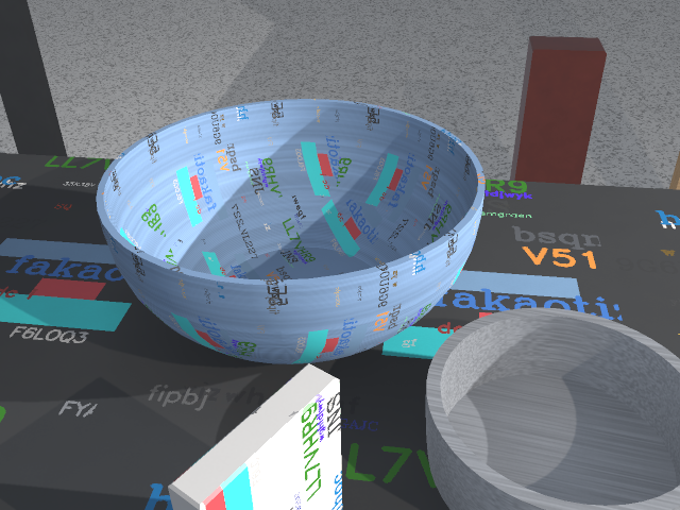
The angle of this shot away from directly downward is 56 deg.
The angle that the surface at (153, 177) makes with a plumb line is 10 deg.
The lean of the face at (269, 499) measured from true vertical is 0 deg.
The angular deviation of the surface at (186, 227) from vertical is 36 deg.
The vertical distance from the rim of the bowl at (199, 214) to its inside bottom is 6.4 cm.
